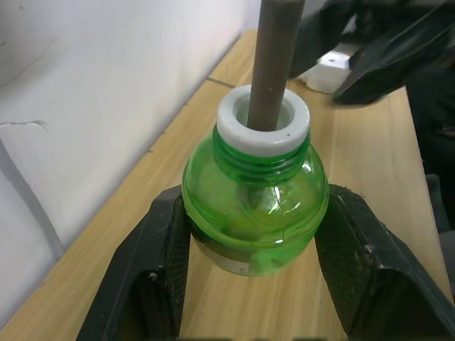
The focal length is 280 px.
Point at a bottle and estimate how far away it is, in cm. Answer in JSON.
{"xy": [254, 186], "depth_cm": 6.5}
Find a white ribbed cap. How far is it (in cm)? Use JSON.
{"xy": [249, 141], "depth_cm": 5.8}
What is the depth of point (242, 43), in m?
0.49
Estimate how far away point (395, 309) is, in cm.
5.9
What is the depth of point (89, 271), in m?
0.21
